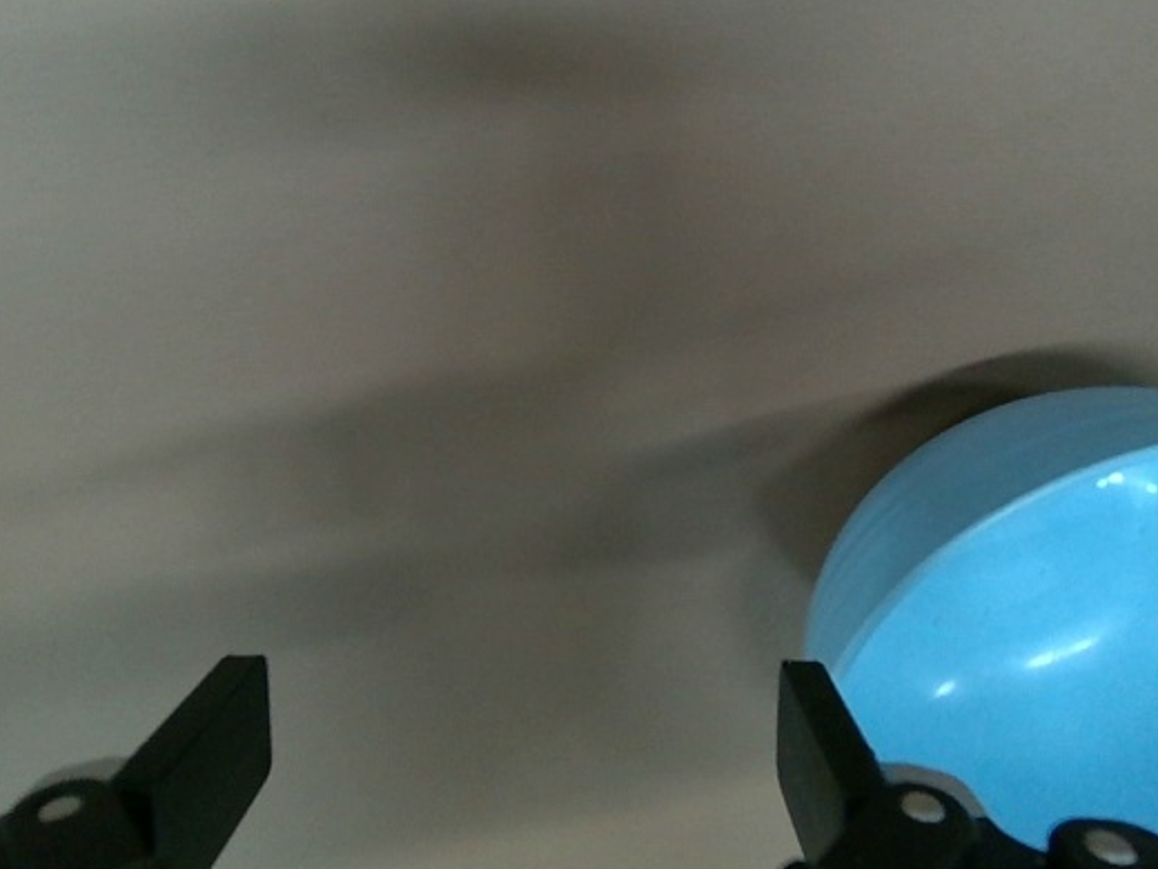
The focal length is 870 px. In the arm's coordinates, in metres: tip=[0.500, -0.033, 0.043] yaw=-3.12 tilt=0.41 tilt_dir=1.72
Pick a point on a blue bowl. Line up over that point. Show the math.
Blue bowl: pixel (1052, 600)
Spot straight below the gripper: (525, 504)
Gap right in the image ≈ 0.134 m
Gap up in the image ≈ -0.032 m
Image right, in the arm's axes = (cos(yaw), sin(yaw)) = (cos(-3.12), sin(-3.12)) = (-1.000, -0.022)
Image up, in the arm's axes = (-sin(yaw), cos(yaw)) = (0.022, -1.000)
Move = gap right × image right + gap up × image up = 0.134 × (-1.000, -0.022) + (-0.032) × (0.022, -1.000) = (-0.135, 0.029) m
Goal = tip + move = (0.500, -0.033) + (-0.135, 0.029) = (0.365, -0.004) m
Length of the move = √((-0.135)² + 0.029²) = 0.138 m
Lined up before the move (within 0.02 m)? 0.138 ≥ 0.02, so no
